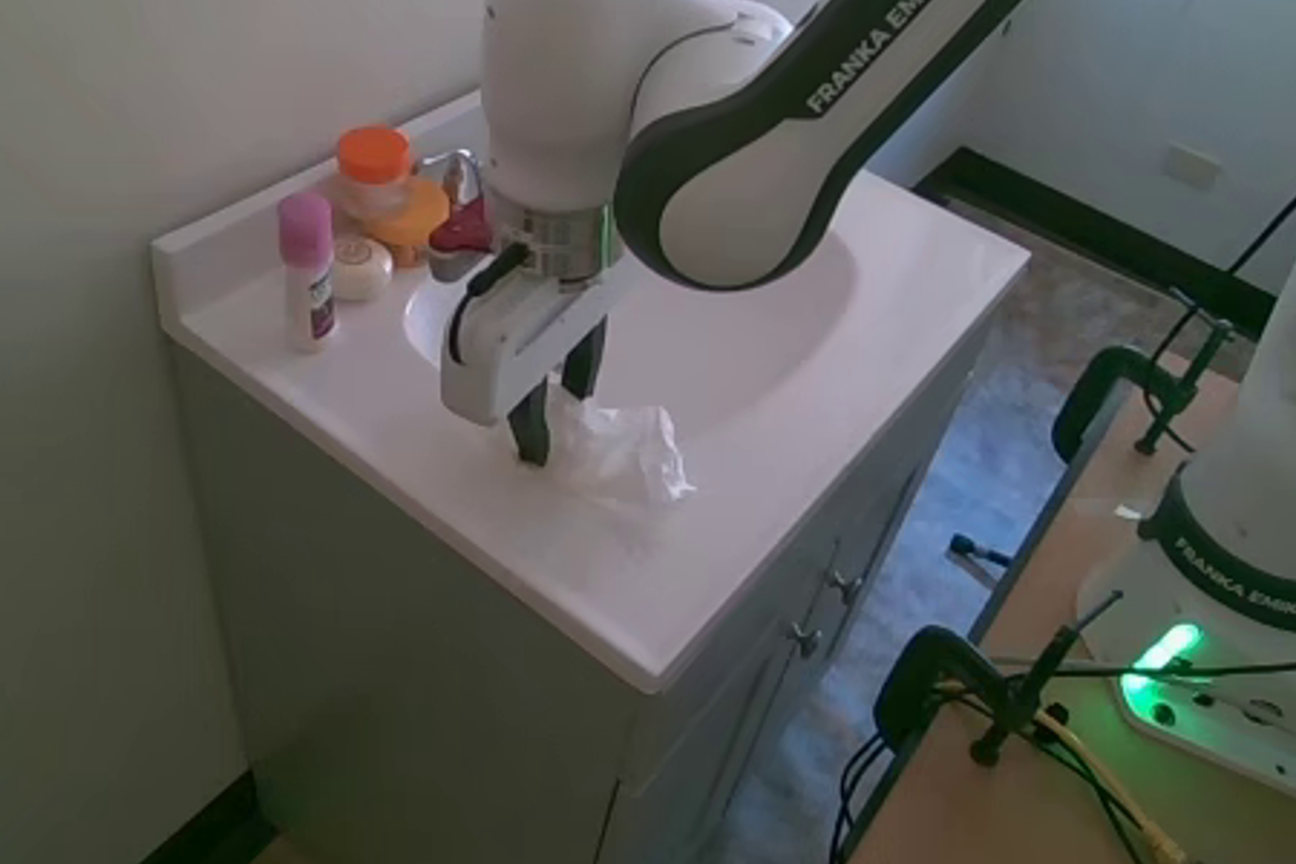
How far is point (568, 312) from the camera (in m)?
0.692
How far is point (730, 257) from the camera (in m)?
0.521
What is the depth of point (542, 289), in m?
0.648
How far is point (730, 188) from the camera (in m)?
0.502
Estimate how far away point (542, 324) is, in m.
0.670
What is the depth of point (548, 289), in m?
0.653
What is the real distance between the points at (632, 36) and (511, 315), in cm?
16.6
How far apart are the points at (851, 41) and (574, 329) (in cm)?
29.3
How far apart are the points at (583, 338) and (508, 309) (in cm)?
14.0
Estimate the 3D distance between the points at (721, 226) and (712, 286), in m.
0.038
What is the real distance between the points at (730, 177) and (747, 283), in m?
0.059
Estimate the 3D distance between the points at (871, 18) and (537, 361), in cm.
30.0
